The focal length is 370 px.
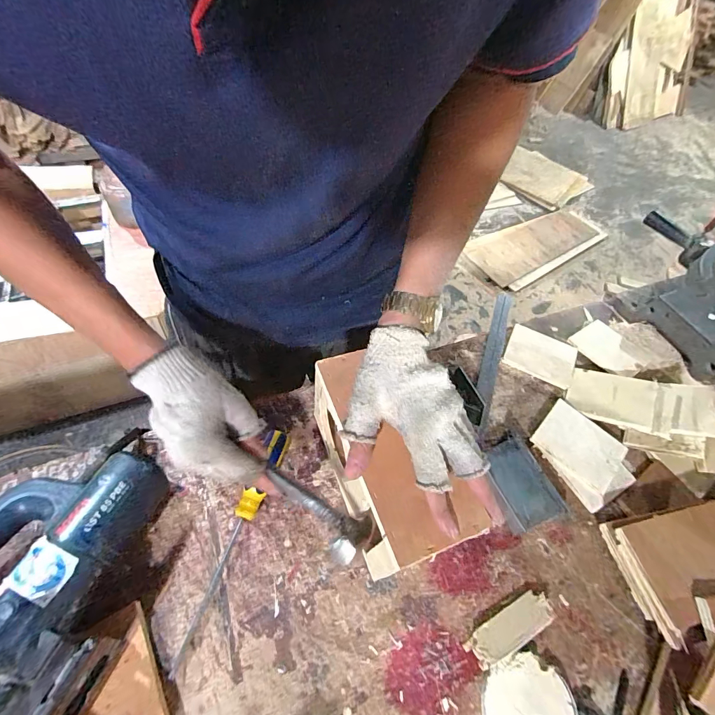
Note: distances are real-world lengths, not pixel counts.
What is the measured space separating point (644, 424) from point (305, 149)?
0.502 m

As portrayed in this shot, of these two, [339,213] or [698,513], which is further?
[698,513]

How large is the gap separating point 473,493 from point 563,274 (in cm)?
179.9

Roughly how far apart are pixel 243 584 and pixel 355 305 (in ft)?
1.079

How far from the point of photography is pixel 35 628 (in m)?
0.286

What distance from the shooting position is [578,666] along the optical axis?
35.4 centimetres

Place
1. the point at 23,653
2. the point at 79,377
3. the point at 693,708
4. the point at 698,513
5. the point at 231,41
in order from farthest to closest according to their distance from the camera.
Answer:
the point at 79,377 > the point at 698,513 > the point at 693,708 > the point at 23,653 > the point at 231,41

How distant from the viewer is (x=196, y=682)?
32.8 centimetres

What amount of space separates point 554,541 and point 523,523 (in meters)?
0.057

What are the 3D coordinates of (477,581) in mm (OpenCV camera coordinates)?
(128, 239, 389)

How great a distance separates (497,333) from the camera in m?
0.584

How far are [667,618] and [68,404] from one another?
147.3cm

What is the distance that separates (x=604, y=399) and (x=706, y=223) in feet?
7.689

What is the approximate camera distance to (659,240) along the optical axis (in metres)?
1.958

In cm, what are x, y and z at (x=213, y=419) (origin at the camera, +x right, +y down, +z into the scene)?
(-13.6, 5.9, 34.5)

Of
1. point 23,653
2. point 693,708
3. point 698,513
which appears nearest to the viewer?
point 23,653

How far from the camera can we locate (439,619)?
1.205 ft

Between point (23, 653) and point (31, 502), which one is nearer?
point (23, 653)

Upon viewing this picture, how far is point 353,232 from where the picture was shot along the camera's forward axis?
1.053ft

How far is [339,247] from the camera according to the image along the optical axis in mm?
333

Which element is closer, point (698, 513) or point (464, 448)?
point (464, 448)

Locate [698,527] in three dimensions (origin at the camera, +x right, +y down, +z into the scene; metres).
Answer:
(0.368, 0.184, 0.395)

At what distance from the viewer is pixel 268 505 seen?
416 millimetres
